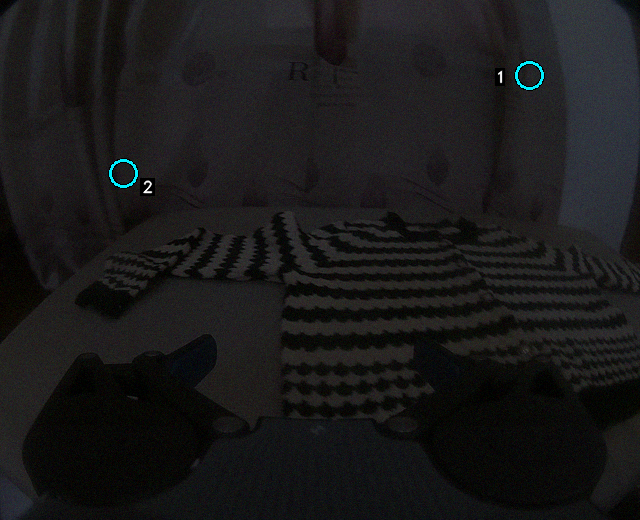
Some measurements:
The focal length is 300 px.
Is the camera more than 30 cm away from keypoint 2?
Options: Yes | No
Yes
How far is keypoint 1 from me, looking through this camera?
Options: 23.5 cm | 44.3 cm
44.3 cm
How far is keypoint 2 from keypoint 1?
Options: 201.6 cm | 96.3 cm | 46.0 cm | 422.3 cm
96.3 cm
